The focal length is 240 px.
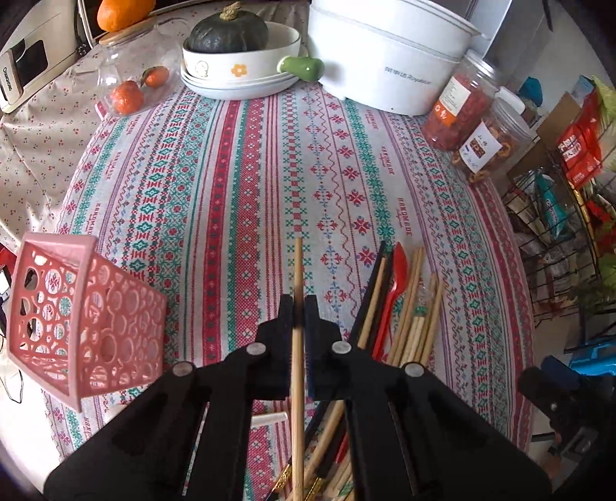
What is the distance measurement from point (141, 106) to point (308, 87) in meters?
0.234

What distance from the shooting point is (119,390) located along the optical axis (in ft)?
0.264

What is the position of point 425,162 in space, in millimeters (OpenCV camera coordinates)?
(156, -97, 247)

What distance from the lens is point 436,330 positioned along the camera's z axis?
17.0 centimetres

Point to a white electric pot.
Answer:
[389,53]

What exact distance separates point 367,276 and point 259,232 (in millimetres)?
94

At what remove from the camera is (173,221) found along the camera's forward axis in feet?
0.600

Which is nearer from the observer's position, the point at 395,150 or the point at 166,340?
the point at 166,340

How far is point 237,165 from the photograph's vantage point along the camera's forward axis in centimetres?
21.2

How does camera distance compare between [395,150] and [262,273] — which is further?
[395,150]

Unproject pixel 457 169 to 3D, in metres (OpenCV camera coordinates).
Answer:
(0.212, -0.097, 0.250)

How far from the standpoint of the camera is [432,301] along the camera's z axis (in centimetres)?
17.9

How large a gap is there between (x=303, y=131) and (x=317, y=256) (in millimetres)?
143

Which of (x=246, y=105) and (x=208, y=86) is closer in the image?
(x=208, y=86)

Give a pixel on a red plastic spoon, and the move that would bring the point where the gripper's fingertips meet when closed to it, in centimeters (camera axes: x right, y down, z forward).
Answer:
[396,278], offset (7.7, -0.7, 4.0)

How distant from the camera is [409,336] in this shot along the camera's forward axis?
0.163 meters

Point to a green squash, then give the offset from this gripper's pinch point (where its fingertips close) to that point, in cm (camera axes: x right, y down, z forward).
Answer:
(239, 46), offset (-6.4, -25.0, 5.7)

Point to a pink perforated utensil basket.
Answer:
[82,320]

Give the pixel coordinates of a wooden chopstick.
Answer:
(297, 269)

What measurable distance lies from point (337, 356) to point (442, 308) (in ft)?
0.513

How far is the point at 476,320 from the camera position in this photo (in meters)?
0.174

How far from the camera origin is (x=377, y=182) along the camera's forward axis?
0.730 ft
